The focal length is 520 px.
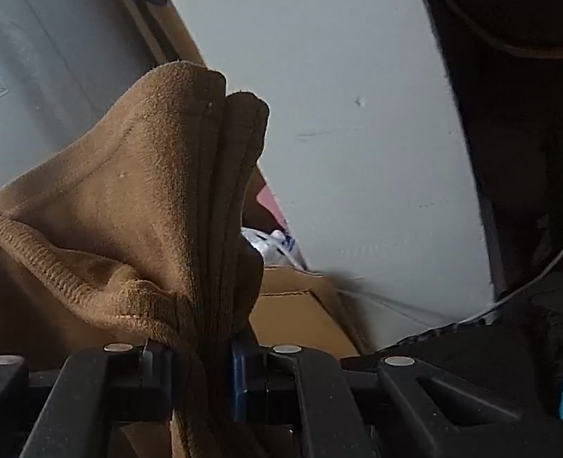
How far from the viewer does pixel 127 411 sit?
91 mm

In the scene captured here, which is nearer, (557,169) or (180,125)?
(180,125)

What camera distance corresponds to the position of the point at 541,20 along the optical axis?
0.583 meters

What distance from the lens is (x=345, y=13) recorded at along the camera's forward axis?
1.634ft

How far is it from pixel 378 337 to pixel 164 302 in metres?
0.707

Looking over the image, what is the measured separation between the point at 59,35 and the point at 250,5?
0.458 metres

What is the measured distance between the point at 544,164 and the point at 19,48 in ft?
2.850

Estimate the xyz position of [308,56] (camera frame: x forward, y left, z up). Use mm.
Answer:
(538, -32, 183)

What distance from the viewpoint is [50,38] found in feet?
2.550

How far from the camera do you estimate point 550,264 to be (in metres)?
0.672

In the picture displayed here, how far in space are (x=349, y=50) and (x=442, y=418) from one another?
49.9 centimetres

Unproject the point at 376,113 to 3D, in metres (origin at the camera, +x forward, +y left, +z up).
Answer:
(0.566, -0.108, 0.126)

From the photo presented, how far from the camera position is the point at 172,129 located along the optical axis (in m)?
0.133

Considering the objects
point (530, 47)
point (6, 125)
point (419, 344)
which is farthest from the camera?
point (6, 125)

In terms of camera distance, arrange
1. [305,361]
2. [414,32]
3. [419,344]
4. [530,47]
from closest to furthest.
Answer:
[305,361], [414,32], [530,47], [419,344]

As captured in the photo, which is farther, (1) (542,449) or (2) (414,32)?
(2) (414,32)

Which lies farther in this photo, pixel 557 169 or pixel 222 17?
pixel 557 169

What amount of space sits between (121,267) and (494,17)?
66.8 cm

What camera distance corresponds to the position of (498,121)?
2.605ft

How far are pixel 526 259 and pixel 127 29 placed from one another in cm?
85.9

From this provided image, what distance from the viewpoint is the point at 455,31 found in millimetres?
705

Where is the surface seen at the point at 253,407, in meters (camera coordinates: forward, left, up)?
(0.095, 0.005, -0.034)

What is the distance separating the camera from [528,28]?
591 mm
